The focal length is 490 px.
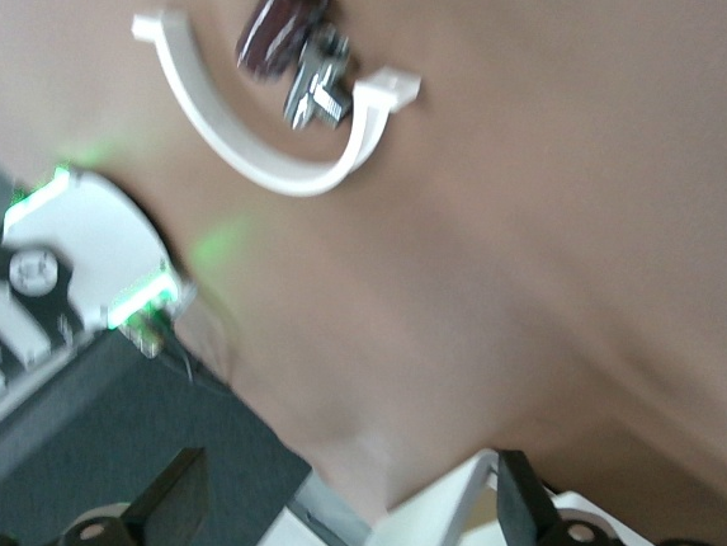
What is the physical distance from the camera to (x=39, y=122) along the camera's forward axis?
1.754ft

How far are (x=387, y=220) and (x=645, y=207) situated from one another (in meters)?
0.16

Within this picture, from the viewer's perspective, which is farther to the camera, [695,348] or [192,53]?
[192,53]

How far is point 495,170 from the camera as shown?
0.864 feet

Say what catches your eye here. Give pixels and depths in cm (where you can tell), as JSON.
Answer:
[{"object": "curved band", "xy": [265, 158]}, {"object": "dark clip", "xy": [286, 26], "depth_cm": 25.2}]

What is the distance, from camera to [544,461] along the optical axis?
408 millimetres

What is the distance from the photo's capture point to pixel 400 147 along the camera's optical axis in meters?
0.29

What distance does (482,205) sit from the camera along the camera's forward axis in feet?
0.92

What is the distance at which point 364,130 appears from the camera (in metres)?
0.27

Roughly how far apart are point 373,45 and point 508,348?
21.6 centimetres

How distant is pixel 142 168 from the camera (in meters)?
0.48

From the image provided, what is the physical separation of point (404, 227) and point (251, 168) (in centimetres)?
11.4

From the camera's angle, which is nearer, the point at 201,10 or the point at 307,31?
the point at 307,31

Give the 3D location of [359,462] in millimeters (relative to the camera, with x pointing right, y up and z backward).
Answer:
(-5, -253, -647)

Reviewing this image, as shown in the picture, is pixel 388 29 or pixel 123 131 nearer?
pixel 388 29

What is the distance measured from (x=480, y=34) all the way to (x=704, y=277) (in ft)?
0.52

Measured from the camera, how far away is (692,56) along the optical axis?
0.18m

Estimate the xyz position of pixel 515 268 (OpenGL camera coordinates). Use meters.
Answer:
(0.093, 0.003, -0.297)
